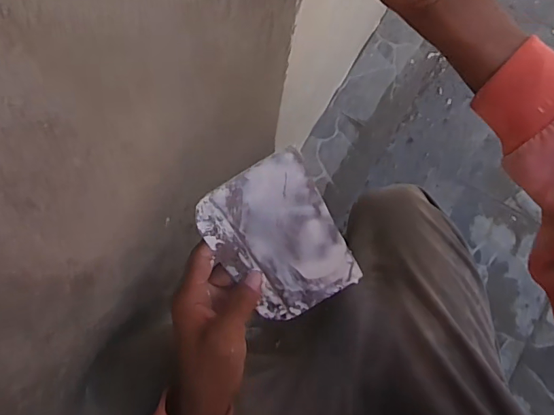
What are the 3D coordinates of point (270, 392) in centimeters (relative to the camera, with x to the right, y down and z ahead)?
(-0.6, 19.0, 46.4)

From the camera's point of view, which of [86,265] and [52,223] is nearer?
[52,223]

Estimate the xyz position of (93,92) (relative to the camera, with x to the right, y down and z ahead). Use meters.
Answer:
(-0.090, -0.056, 0.219)

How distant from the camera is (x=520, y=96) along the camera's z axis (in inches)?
12.95

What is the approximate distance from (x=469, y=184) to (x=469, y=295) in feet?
1.212

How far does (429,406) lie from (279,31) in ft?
1.415

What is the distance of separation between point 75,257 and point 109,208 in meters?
0.038

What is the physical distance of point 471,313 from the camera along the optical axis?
0.532 metres

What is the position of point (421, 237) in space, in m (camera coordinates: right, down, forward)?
(0.175, 0.036, 0.546)

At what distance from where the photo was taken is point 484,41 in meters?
0.319

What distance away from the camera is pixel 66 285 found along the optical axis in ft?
0.991

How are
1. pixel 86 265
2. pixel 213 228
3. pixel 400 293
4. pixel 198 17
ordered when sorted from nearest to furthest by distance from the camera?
pixel 198 17 → pixel 86 265 → pixel 213 228 → pixel 400 293

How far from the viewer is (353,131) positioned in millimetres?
857

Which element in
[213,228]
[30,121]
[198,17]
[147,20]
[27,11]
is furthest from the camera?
[213,228]

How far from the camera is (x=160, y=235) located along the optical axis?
0.413 meters

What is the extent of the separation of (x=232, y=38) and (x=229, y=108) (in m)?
0.081

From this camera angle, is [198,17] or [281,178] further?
[281,178]

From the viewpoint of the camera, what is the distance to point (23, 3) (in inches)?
6.23

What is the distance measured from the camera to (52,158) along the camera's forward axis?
0.218 metres

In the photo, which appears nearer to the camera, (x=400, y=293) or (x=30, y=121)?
(x=30, y=121)

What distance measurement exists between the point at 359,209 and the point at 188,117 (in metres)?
0.315

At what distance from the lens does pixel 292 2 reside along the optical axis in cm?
39.9

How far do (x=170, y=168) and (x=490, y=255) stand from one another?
2.193 feet
